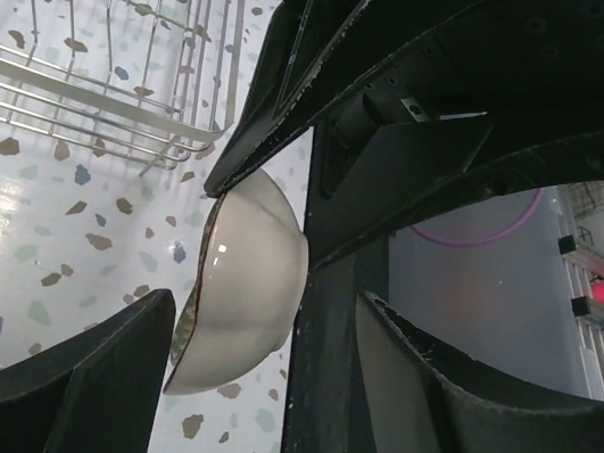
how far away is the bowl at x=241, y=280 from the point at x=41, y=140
29.8 cm

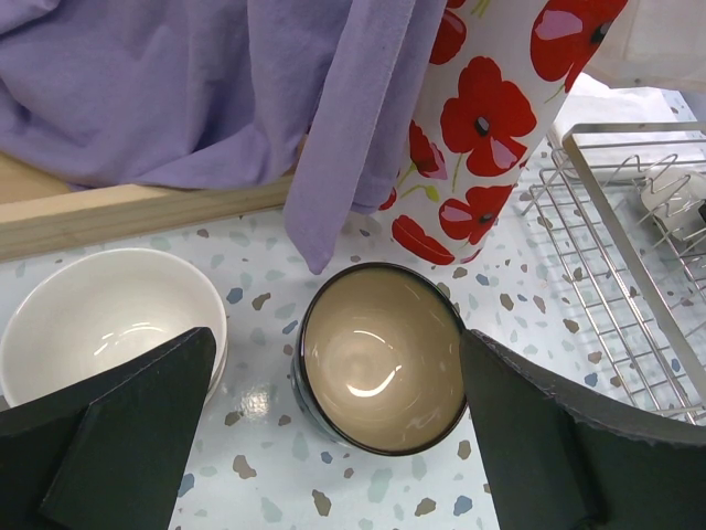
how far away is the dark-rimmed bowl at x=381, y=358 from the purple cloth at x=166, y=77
26.4 cm

